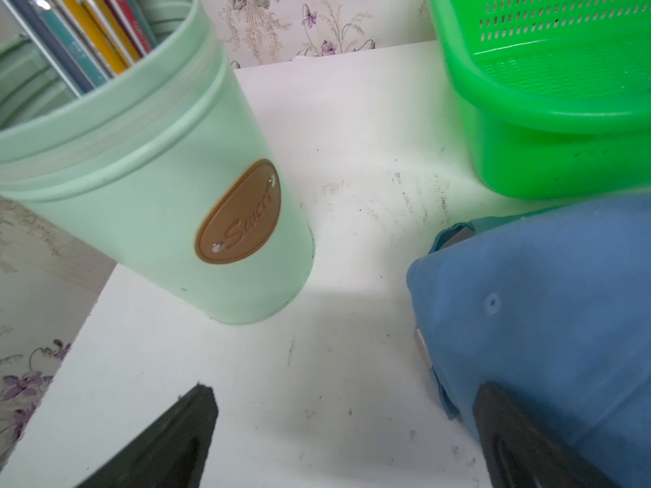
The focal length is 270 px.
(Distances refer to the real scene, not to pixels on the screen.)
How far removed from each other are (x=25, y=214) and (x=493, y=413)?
364 millimetres

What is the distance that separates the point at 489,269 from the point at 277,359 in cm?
14.5

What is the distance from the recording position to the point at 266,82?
15.10 inches

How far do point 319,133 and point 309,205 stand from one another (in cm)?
9.5

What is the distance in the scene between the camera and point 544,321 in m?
0.081

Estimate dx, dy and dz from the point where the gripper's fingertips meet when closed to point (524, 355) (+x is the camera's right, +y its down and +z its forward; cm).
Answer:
(5.7, -1.6, -1.2)

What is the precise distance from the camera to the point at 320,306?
20.1 centimetres

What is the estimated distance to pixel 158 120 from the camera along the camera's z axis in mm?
93

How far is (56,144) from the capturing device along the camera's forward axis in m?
0.084

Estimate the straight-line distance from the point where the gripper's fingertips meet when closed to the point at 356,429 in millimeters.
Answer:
81

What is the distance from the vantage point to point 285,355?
19.0cm

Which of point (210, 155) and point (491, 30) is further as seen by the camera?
point (491, 30)

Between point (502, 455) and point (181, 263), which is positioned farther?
point (181, 263)

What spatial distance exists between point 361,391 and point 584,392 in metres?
0.118

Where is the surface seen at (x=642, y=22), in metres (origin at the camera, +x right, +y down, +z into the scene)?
(0.322, -0.210, 0.251)

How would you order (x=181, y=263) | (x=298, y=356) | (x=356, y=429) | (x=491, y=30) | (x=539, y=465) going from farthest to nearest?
(x=491, y=30)
(x=298, y=356)
(x=356, y=429)
(x=181, y=263)
(x=539, y=465)

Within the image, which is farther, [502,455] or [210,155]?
[210,155]

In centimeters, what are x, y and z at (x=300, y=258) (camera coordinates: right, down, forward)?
(-1.7, 0.9, 19.8)

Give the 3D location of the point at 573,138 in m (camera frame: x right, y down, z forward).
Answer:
(0.134, -0.053, 0.137)

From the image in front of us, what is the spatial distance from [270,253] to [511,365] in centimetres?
12.5

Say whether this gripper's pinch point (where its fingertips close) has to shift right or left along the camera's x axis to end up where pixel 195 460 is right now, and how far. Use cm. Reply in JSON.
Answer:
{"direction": "left", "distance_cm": 4.7}

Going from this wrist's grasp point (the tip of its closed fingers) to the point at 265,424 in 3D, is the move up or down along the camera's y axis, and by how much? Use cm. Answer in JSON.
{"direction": "down", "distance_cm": 5.4}

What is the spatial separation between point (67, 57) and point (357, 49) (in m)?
0.377

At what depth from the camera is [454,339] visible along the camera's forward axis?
11.0 cm

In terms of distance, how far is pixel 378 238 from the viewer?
8.54 inches

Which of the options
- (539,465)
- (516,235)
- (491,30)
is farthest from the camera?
(491,30)

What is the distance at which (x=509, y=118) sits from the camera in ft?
0.413
